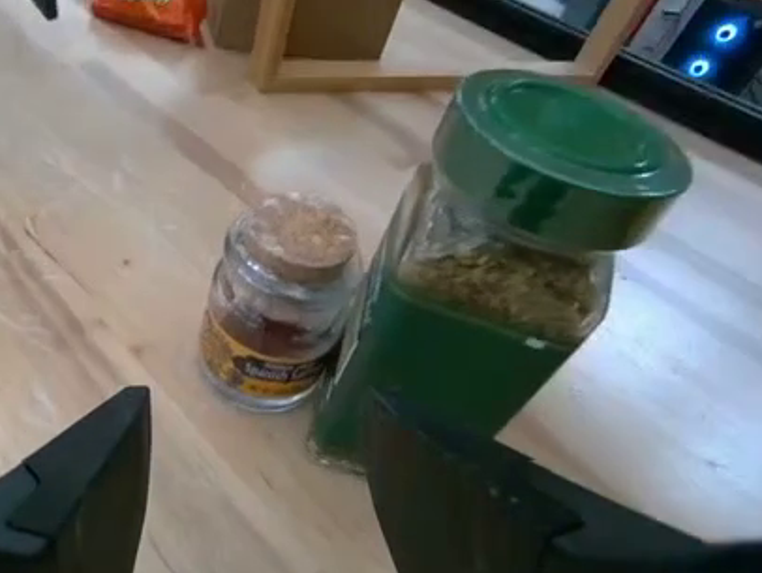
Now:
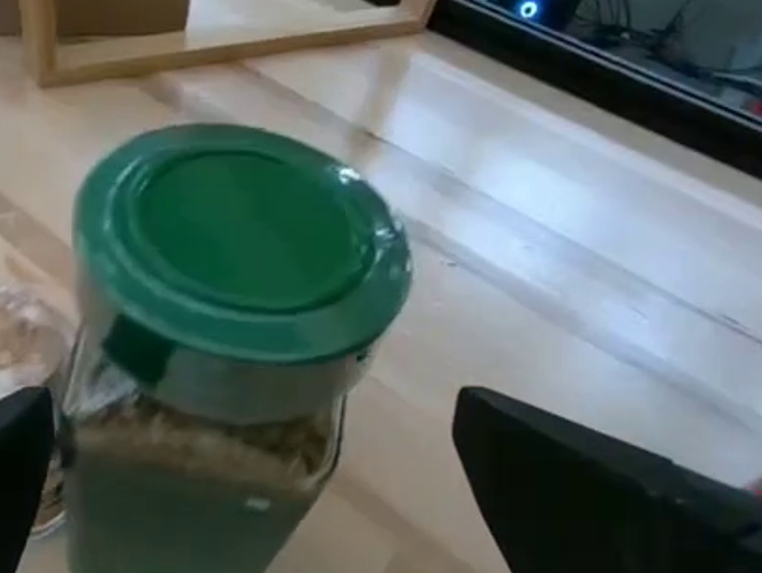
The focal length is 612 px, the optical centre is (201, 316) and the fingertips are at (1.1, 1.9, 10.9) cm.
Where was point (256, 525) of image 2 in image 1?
[527, 363]
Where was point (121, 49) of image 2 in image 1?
[330, 69]
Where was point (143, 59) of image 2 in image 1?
[349, 78]
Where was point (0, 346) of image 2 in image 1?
[313, 232]
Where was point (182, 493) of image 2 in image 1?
[478, 330]
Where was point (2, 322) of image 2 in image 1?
[313, 217]
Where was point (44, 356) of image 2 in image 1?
[343, 243]
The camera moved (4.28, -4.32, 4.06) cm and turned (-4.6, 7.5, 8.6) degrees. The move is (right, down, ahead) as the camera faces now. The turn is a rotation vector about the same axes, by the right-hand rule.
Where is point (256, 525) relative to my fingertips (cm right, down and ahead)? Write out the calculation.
Same point in image 1: (527, 363)
Lens distortion: small
Corrected for the turn = (527, 363) rotated by (4.6, -7.5, -8.6) degrees = (430, 272)
Shift in y = 272 − 525 = -253 px
Pixels from centre = 272 − 316 = -44 px
Depth = (focal length × move down − pixels from centre × move ahead) ÷ shift = (612 × (-4.32) − (-44) × 4.06) ÷ (-253) = (-2643.84 − (-178.64)) ÷ (-253) = -2465.2 ÷ (-253) = 9.7 cm
Right of the camera = (x − centre x) × depth ÷ focal length = (256 − 201) × 9.7 ÷ 612 = 0.9 cm
Down from the camera = (y − centre y) × depth ÷ focal length = (525 − 316) × 9.7 ÷ 612 = 3.3 cm
From the fingertips = (right, down, depth) − fingertips = (0.9, 3.3, 9.7) − (1.1, 1.9, 10.9) = (-0.2, 1.4, -1.2) cm
Would the fingertips close on that exact spot? yes
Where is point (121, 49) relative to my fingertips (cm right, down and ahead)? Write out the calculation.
Same point in image 1: (330, 69)
Lens distortion: small
Corrected for the turn = (330, 69) rotated by (4.6, -7.5, -8.6) degrees = (209, 3)
Shift in x = 209 − 121 = 88 px
Pixels from centre = 209 − 201 = 8 px
Depth = (focal length × move right − pixels from centre × move ahead) ÷ shift = (612 × 4.28 − 8 × 4.06) ÷ 88 = (2619.36 − 32.48) ÷ 88 = 2586.88 ÷ 88 = 29.4 cm
Right of the camera = (x − centre x) × depth ÷ focal length = (121 − 201) × 29.4 ÷ 612 = -3.8 cm
Down from the camera = (y − centre y) × depth ÷ focal length = (49 − 316) × 29.4 ÷ 612 = -12.8 cm
From the fingertips = (right, down, depth) − fingertips = (-3.8, -12.8, 29.4) − (1.1, 1.9, 10.9) = (-4.9, -14.7, 18.5) cm
Would the fingertips close on that exact spot? no
